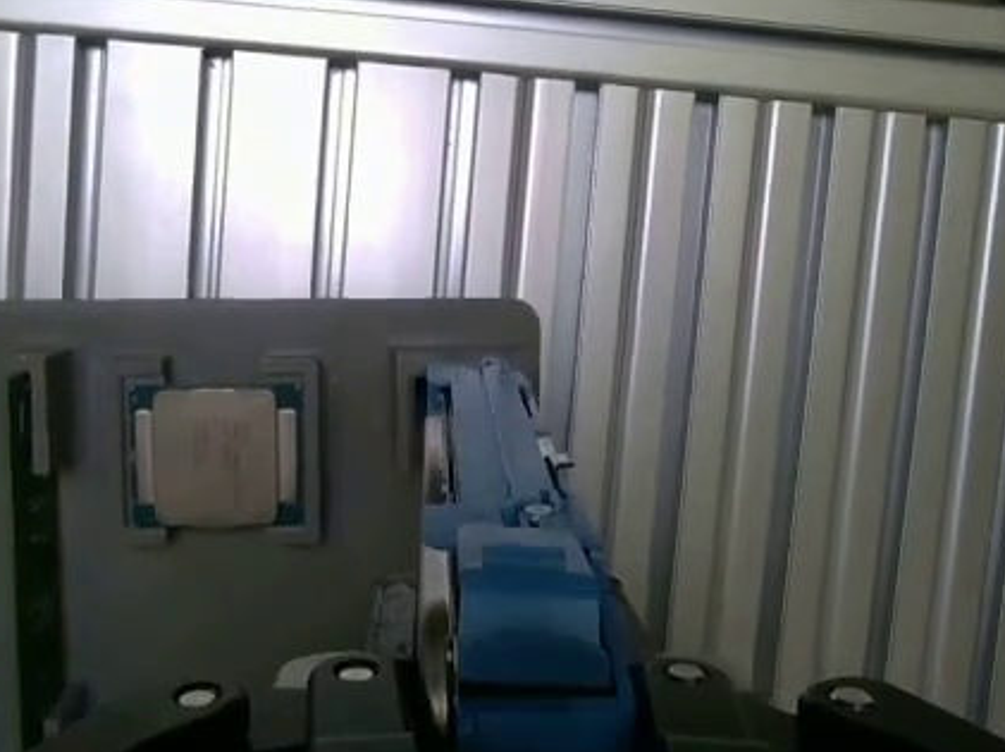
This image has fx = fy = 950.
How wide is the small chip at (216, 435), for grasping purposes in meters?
0.037

